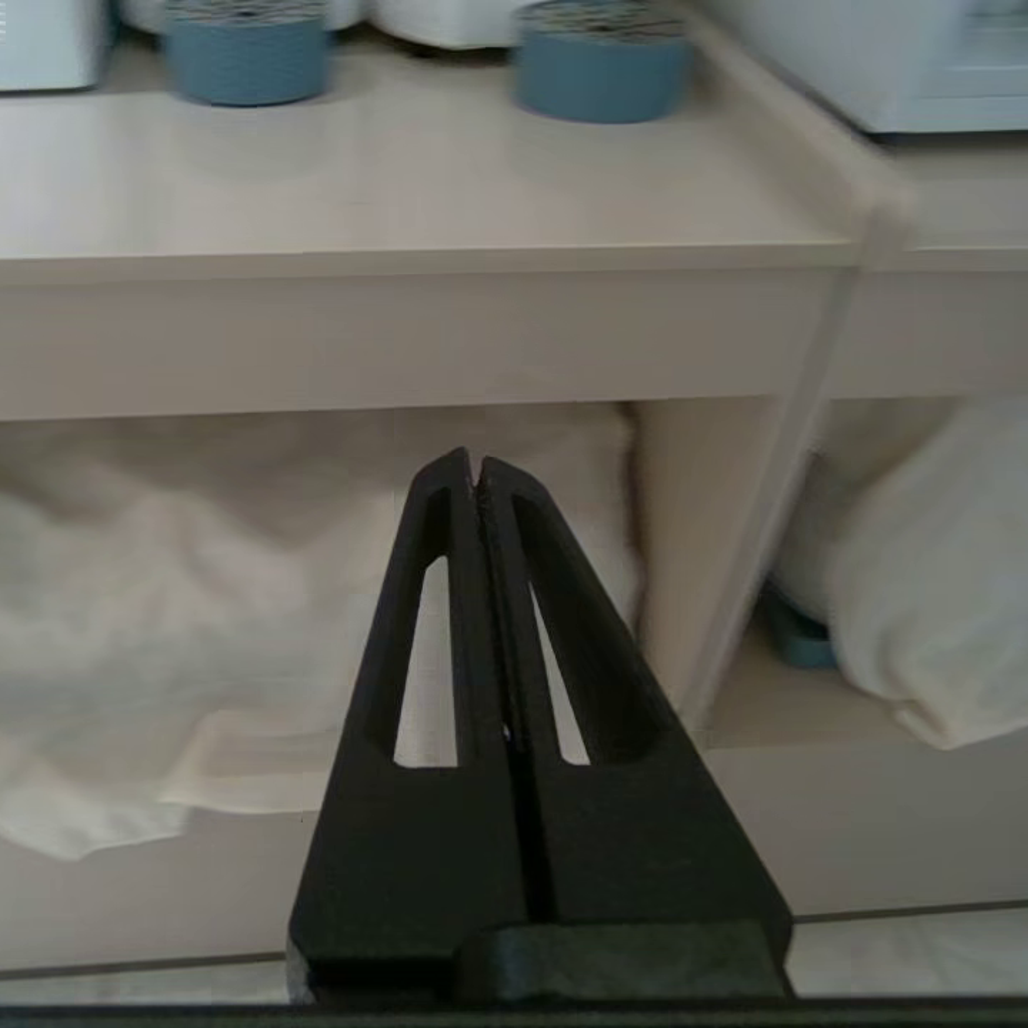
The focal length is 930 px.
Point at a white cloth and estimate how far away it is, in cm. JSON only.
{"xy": [104, 576], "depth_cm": 76.3}
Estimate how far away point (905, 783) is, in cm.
89.7
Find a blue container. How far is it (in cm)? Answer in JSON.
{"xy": [606, 52], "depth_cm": 60.0}
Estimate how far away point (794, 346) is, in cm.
54.8
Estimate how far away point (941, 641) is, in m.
0.846
